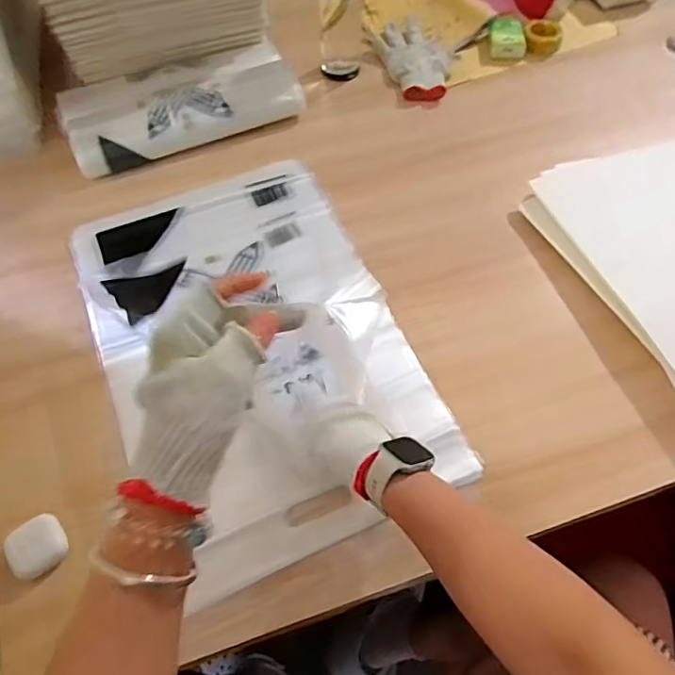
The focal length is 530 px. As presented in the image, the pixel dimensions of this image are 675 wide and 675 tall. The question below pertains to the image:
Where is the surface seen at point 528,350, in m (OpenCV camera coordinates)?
(0.229, 0.015, 0.636)

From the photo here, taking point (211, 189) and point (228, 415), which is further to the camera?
point (211, 189)

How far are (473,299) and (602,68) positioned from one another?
527mm

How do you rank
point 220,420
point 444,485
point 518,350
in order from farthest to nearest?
point 518,350 → point 444,485 → point 220,420

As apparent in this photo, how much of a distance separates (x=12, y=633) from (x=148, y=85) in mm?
765

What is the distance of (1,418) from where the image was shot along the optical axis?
566 millimetres

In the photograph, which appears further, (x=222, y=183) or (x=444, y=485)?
(x=222, y=183)

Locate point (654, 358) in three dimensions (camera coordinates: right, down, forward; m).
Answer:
(0.346, 0.023, 0.579)

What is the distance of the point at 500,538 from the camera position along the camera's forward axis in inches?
14.16

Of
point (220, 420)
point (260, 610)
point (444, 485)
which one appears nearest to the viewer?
point (220, 420)

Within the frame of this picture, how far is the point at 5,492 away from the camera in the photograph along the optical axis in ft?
1.739

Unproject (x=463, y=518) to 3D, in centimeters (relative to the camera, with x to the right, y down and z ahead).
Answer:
(8.9, 12.7, 37.4)

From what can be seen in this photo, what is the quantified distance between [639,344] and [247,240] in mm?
491

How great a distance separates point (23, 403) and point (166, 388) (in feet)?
1.263

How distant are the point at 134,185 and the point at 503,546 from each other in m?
0.673

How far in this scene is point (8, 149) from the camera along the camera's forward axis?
805mm

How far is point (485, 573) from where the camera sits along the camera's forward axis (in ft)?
1.163

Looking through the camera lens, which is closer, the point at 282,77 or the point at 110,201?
the point at 110,201

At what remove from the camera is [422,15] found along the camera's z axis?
3.143 feet

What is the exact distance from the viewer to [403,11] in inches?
38.03

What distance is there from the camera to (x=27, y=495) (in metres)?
0.538

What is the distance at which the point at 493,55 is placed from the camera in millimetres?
927

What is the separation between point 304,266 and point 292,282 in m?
0.029
